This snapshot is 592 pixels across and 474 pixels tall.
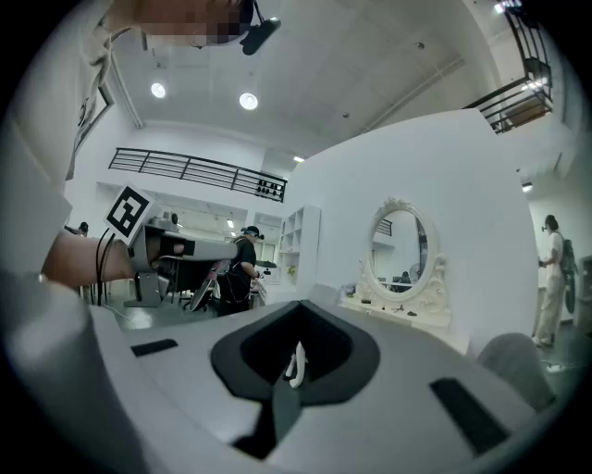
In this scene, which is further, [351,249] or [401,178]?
[351,249]

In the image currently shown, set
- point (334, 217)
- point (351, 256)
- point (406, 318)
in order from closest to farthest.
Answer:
point (406, 318) → point (351, 256) → point (334, 217)

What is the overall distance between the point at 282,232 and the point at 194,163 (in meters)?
3.244

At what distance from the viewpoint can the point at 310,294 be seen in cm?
159.8

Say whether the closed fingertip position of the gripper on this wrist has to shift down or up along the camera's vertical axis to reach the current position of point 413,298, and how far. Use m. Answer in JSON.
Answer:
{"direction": "down", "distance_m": 0.320}

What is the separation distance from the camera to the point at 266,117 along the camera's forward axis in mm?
3476

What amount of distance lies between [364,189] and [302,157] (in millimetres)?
4303

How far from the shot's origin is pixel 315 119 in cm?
365.6

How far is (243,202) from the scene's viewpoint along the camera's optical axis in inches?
139.31

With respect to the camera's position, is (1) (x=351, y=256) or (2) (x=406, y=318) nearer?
(2) (x=406, y=318)

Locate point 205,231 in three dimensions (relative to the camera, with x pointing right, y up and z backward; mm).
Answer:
(-3759, 86, -5052)

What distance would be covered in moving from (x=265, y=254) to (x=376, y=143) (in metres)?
4.559

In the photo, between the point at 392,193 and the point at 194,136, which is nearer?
the point at 392,193

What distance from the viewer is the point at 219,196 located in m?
3.310

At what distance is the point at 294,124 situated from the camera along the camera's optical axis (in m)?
3.791

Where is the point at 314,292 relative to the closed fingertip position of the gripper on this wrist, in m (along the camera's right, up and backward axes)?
(0.198, -0.626, -1.449)

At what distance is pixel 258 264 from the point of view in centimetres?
287.1

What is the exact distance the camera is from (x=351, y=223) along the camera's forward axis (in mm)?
1296

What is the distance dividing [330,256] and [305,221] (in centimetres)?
56.1

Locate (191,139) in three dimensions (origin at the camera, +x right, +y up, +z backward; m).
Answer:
(-3.407, 3.026, -3.300)

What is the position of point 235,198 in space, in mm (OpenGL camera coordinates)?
(-1681, 943, -3468)

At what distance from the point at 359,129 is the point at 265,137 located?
3.173 meters

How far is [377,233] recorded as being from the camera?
100.6 centimetres

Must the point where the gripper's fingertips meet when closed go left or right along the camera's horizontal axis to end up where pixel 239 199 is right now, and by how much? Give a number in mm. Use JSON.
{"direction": "left", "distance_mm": 1580}

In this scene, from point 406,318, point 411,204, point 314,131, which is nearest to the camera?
point 406,318

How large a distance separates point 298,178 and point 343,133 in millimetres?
2801

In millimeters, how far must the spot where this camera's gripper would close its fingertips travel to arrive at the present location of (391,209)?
1047
